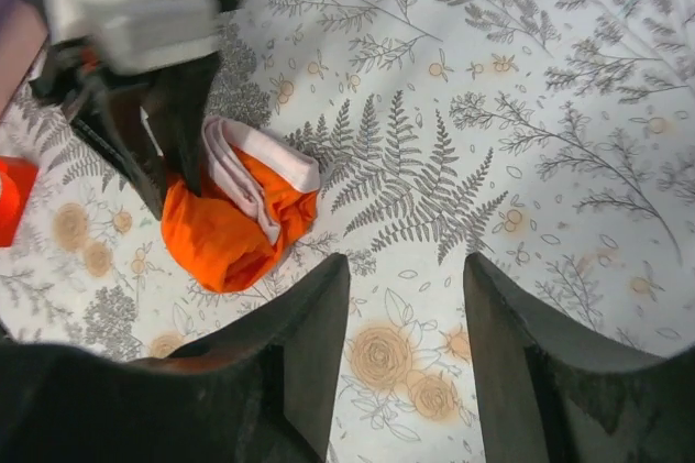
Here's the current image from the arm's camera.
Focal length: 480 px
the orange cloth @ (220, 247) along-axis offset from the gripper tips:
0.087 m.
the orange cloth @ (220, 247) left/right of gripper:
Left.
